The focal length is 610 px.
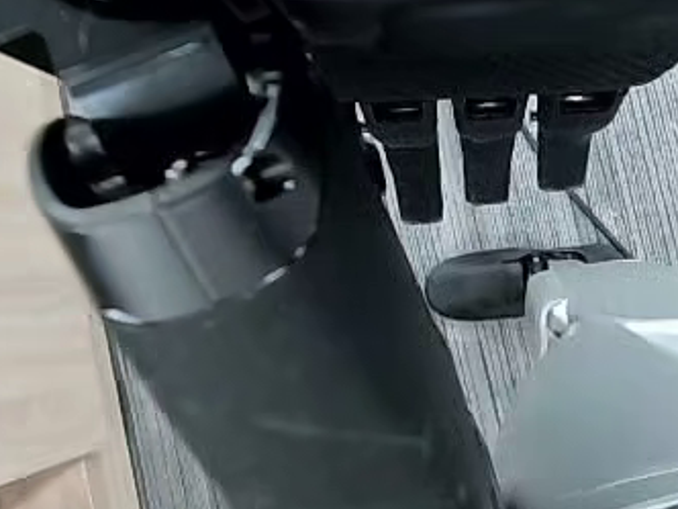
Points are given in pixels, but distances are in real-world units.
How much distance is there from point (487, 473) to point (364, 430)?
1.34 inches

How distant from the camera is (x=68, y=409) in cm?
66.9

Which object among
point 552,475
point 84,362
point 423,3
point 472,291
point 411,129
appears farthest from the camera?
point 84,362

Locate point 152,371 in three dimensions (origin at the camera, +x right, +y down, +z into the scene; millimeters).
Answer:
(-20, 13, 70)

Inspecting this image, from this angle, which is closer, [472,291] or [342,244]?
[342,244]

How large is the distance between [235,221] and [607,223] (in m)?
0.584

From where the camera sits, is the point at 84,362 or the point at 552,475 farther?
the point at 84,362

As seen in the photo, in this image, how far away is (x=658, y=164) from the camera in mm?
567

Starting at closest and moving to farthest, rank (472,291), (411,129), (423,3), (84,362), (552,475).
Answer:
(423,3) → (411,129) → (552,475) → (472,291) → (84,362)

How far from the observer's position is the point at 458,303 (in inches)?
23.52

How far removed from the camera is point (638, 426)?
14.6 cm

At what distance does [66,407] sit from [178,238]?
26.73 inches

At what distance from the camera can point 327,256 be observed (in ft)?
0.217

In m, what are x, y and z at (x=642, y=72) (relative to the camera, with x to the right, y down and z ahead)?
(0.037, -0.022, 0.072)

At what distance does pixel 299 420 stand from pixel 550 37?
0.050m

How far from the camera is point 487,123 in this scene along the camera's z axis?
0.120m

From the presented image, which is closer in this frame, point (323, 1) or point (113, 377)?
point (323, 1)

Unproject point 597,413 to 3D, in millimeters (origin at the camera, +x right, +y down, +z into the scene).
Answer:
(70, 43, 158)

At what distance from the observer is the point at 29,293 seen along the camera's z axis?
650 mm

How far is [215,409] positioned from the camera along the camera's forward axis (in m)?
0.072

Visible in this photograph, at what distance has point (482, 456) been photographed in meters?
0.098
